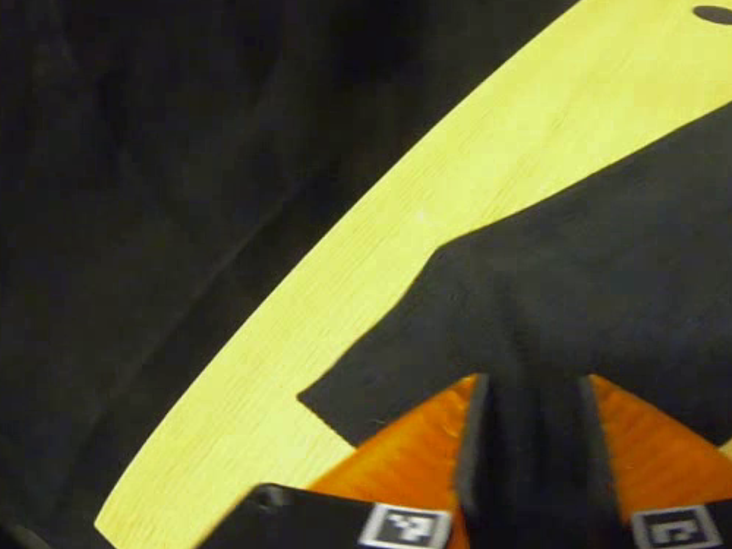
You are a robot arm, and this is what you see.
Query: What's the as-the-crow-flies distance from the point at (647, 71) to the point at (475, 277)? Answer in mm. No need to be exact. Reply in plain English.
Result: Going straight from the point at (647, 71) to the point at (475, 277) covers 205 mm.
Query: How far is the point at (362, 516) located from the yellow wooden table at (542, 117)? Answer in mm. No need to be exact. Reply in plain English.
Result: Straight-line distance, the point at (362, 516) to the yellow wooden table at (542, 117): 233 mm.
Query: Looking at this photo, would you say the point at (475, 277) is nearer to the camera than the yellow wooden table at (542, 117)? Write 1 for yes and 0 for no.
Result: 1
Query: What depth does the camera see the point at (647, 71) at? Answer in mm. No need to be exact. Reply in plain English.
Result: The estimated depth of the point at (647, 71) from the camera is 228 mm.
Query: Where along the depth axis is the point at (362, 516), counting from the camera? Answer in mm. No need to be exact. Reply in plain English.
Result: From the lens, the point at (362, 516) is about 74 mm away.
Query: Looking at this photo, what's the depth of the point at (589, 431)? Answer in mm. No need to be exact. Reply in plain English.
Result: The point at (589, 431) lies at roughly 97 mm from the camera.
